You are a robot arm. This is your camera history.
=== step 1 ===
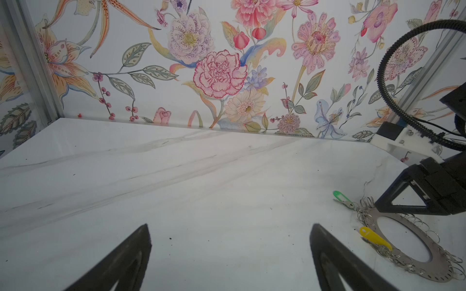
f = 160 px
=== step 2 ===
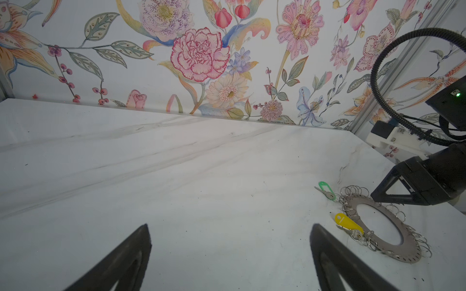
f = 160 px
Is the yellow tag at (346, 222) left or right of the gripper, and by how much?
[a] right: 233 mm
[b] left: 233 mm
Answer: a
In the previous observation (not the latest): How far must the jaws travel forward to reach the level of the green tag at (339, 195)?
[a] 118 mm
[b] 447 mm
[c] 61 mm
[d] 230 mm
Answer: d
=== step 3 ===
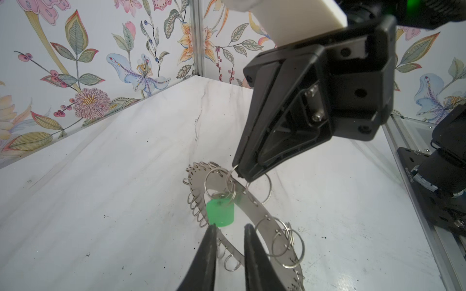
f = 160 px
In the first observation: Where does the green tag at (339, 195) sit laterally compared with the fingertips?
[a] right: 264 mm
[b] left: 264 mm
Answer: a
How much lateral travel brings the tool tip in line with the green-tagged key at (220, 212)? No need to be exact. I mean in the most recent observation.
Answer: Left: 6 mm.
